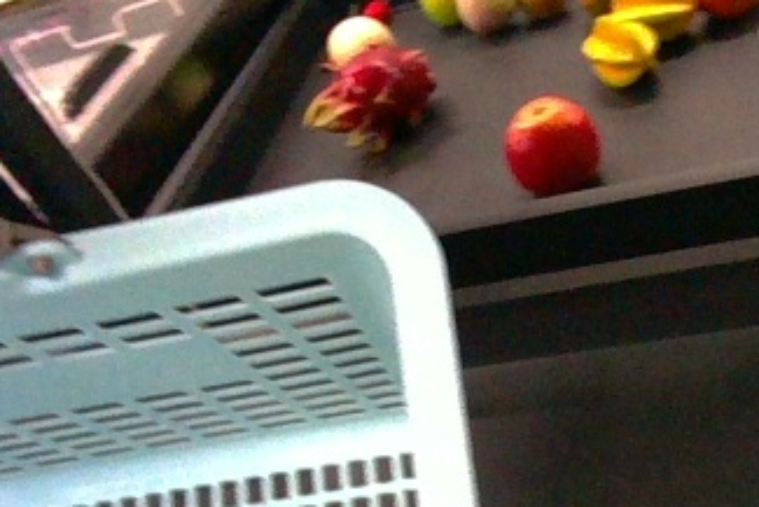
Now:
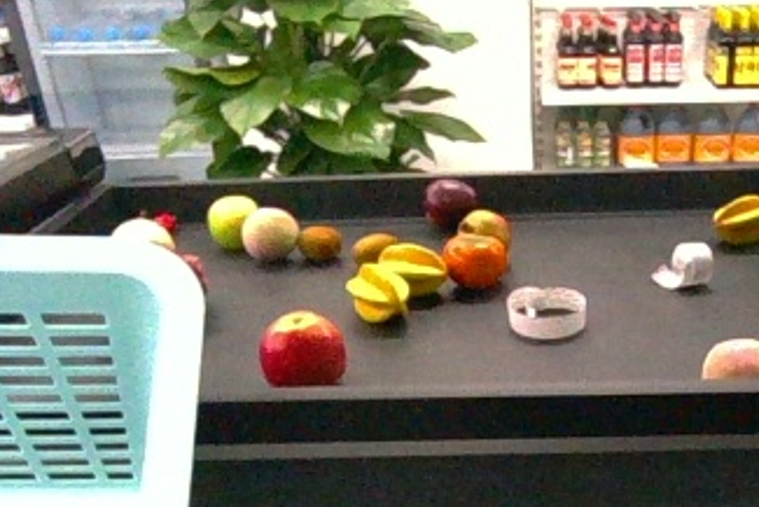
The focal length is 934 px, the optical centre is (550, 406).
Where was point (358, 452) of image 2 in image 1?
[637, 270]
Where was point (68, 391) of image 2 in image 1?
[312, 349]
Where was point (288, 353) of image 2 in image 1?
[537, 153]
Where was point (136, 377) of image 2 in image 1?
[379, 323]
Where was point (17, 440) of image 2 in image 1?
[276, 397]
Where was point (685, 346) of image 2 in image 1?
out of view
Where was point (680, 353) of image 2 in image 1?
out of view
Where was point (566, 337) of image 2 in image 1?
out of view
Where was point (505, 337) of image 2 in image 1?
out of view
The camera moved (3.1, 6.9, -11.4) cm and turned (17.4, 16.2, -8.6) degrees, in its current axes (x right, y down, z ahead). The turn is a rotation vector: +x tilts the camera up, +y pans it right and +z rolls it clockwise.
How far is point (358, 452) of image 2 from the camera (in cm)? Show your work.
Same point in image 1: (637, 270)
Lens distortion: small
Without the rotation = (637, 270) rotated by (-17.4, -16.2, 8.6) degrees = (367, 551)
Disparity in y = 551 − 452 = 99 px
Pixels from centre = 551 − 406 = 145 px
Depth = (focal length × move down − pixels from centre × move ahead) ÷ disparity = (934 × 6.9 − 145 × (-11.4)) ÷ 99 = (6444.6 − (-1653)) ÷ 99 = 8097.6 ÷ 99 = 81.8 cm
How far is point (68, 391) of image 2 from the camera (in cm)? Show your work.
Same point in image 1: (312, 349)
Lens distortion: small
Without the rotation = (312, 349) rotated by (-17.4, -16.2, 8.6) degrees = (-21, 586)
Disparity in y = 586 − 391 = 195 px
Pixels from centre = 586 − 406 = 180 px
Depth = (focal length × move down − pixels from centre × move ahead) ÷ disparity = (934 × 6.9 − 180 × (-11.4)) ÷ 195 = (6444.6 − (-2052)) ÷ 195 = 8496.6 ÷ 195 = 43.6 cm
